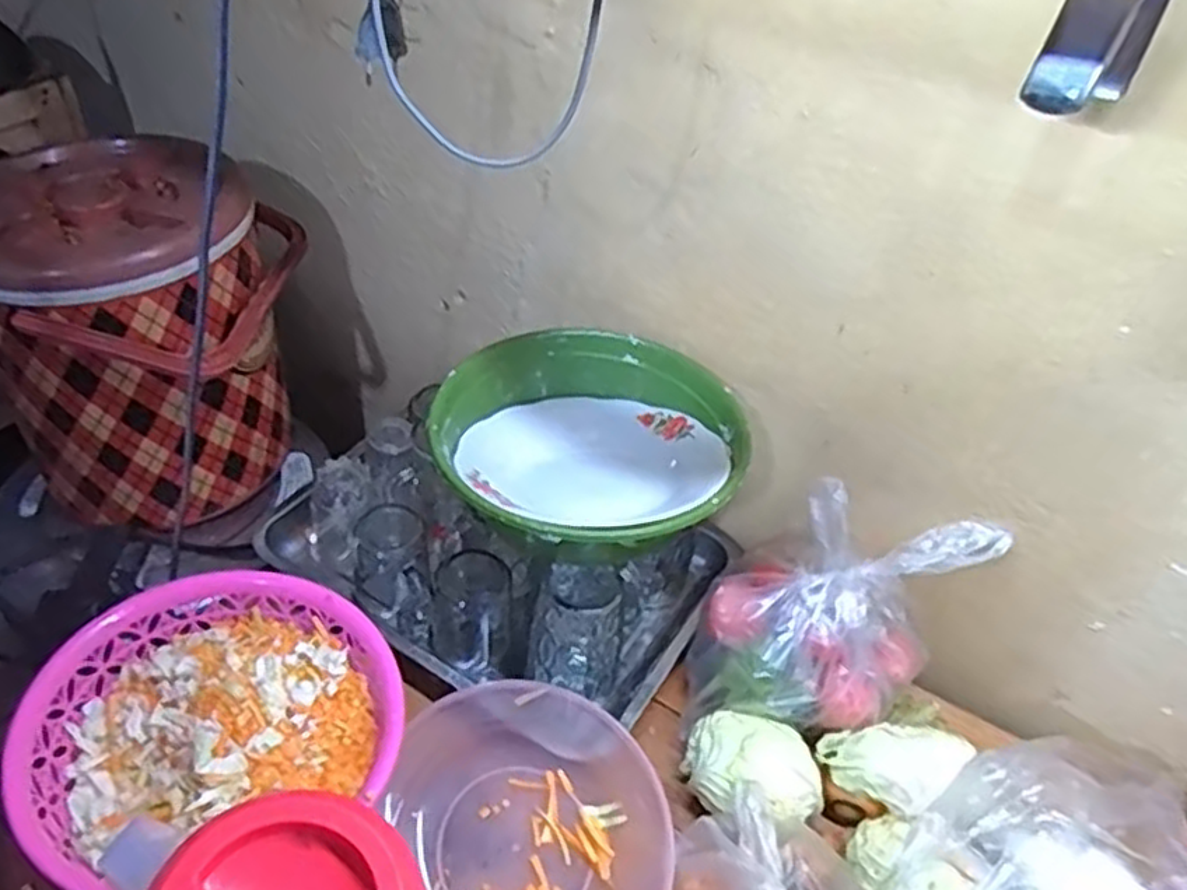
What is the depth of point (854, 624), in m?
0.616
